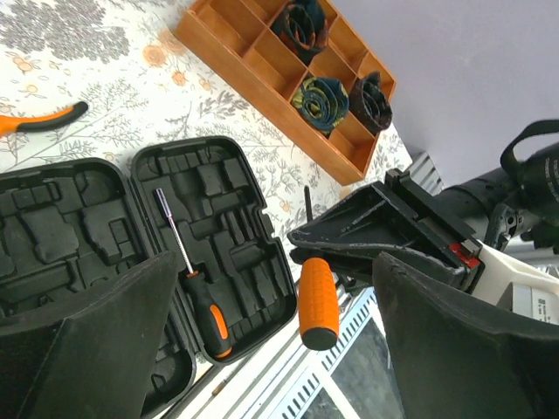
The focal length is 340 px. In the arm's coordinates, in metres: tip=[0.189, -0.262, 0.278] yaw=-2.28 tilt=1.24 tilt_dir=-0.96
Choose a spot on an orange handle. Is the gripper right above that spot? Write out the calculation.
Orange handle: at (318, 302)
Spot straight below the gripper: (129, 288)
Gap right in the image ≈ 0.061 m
Gap up in the image ≈ -0.017 m
Image right, in the arm's axes = (cos(yaw), sin(yaw)) = (cos(-2.28), sin(-2.28)) = (-0.651, -0.759)
Image up, in the arm's axes = (-sin(yaw), cos(yaw)) = (0.759, -0.651)
Move = gap right × image right + gap up × image up = 0.061 × (-0.651, -0.759) + (-0.017) × (0.759, -0.651) = (-0.053, -0.035) m
New position = tip + move = (0.189, -0.262) + (-0.053, -0.035) = (0.136, -0.297) m
Distance to move = √((-0.053)² + (-0.035)²) = 0.064 m
Lined up (within 0.02 m)? 0.064 ≥ 0.02, so no
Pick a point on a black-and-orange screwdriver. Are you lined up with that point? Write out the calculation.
Black-and-orange screwdriver: at (204, 305)
Spot straight below the gripper: (129, 288)
Gap right in the image ≈ 0.072 m
Gap up in the image ≈ -0.016 m
Image right, in the arm's axes = (cos(yaw), sin(yaw)) = (cos(-2.28), sin(-2.28)) = (-0.651, -0.759)
Image up, in the arm's axes = (-sin(yaw), cos(yaw)) = (0.759, -0.651)
Move = gap right × image right + gap up × image up = 0.072 × (-0.651, -0.759) + (-0.016) × (0.759, -0.651) = (-0.059, -0.044) m
New position = tip + move = (0.189, -0.262) + (-0.059, -0.044) = (0.130, -0.306) m
Distance to move = √((-0.059)² + (-0.044)²) = 0.074 m
Lined up (within 0.02 m)? 0.074 ≥ 0.02, so no
